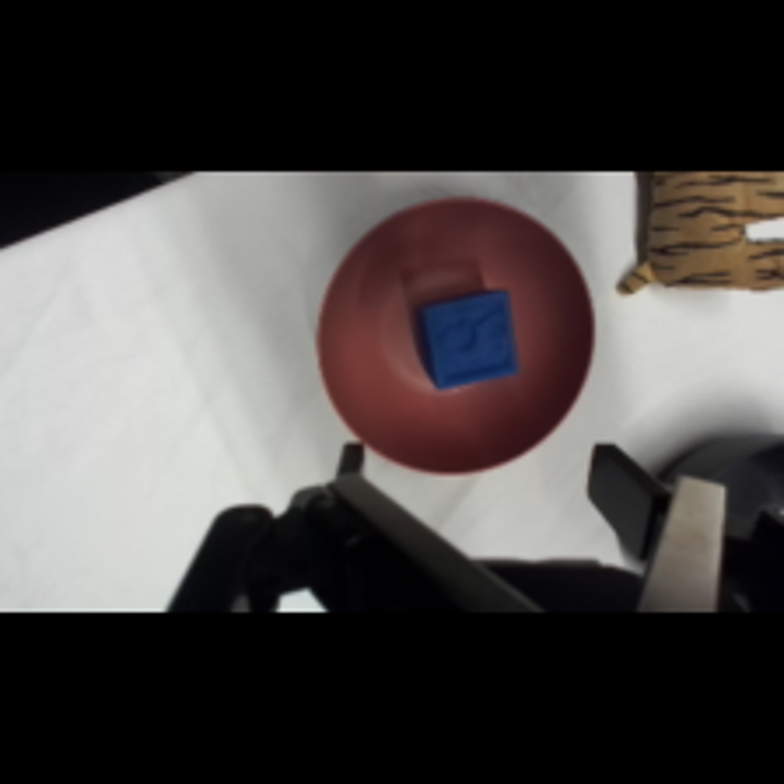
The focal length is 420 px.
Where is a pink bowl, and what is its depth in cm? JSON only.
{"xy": [376, 288], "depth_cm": 30.5}
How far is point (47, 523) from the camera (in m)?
0.350
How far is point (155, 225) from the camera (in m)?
0.300
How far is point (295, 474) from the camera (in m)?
0.347
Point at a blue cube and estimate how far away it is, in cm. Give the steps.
Position in the image: (470, 337)
Endpoints: (421, 348), (511, 331)
Span in pixels = sqrt((511 - 421)**2 + (348 - 331)**2) = 92 px
True span ~ 5.9 cm
Depth = focal length * true span / span in pixels = 420 * 5.9 / 92 = 26.9 cm
